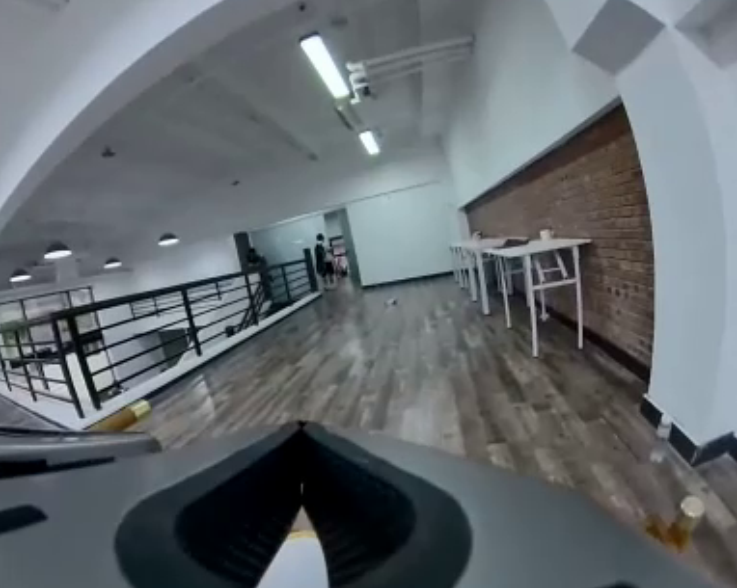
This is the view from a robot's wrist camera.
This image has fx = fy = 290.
- The point at column 552, row 303: how much farther than the point at column 521, row 47?
A. 48 centimeters
B. 228 centimeters
C. 105 centimeters
D. 22 centimeters
- C. 105 centimeters
- How far away does the point at column 361, row 245 sit from the point where this was shot?
A. 525 centimeters
B. 109 centimeters
C. 1150 centimeters
D. 240 centimeters
- A. 525 centimeters
- how far past the point at column 521, row 209 is the point at column 305, row 170, depth-wise
A. 320 centimeters
B. 213 centimeters
- B. 213 centimeters
